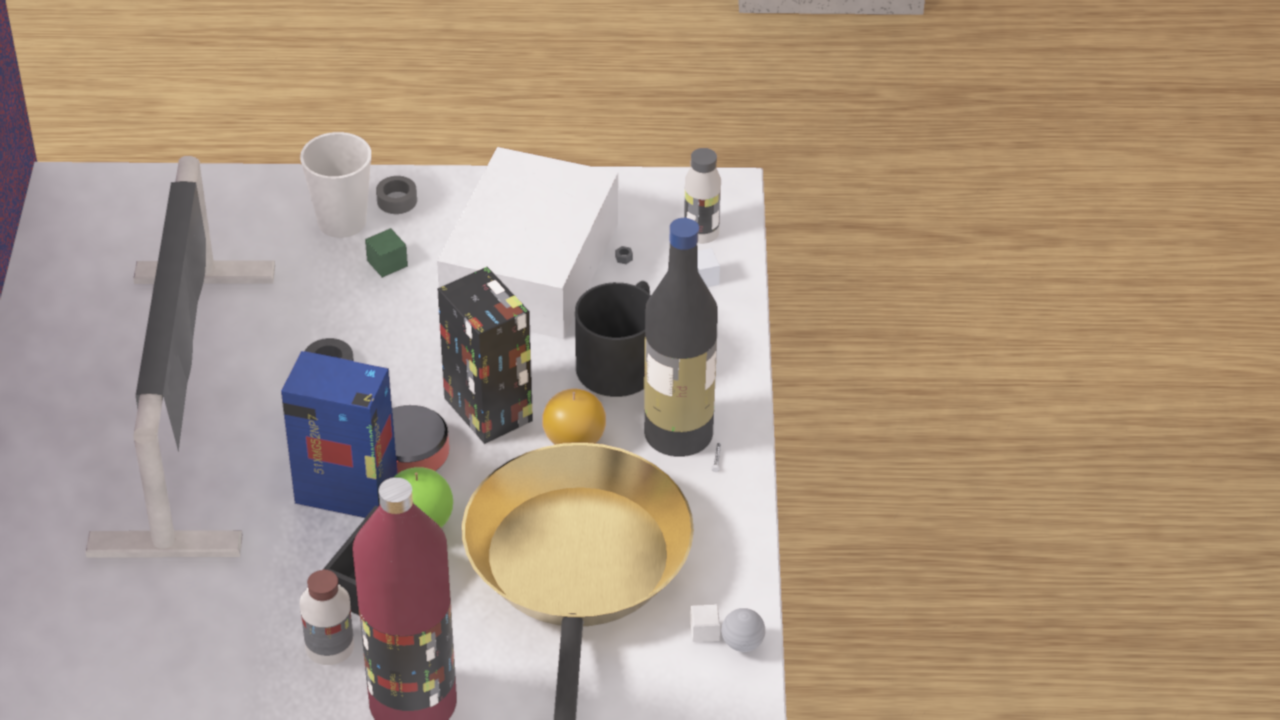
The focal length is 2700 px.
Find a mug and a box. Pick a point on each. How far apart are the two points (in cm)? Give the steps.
Mug: at (611, 338), depth ≈ 292.6 cm
Box: at (536, 233), depth ≈ 305.7 cm
Offset in the image plane ≈ 14.8 cm
Depth offset = 305.7 − 292.6 = 13.1 cm
Straight-line distance = √(offset in the image plane² + depth offset²) = √(14.8² + 13.1²) = 19.8 cm
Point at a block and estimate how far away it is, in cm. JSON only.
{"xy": [705, 623], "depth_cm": 272.4}
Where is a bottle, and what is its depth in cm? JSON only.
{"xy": [326, 619], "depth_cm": 266.7}
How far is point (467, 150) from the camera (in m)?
4.729
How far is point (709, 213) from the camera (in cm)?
313.5
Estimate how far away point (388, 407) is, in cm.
280.0
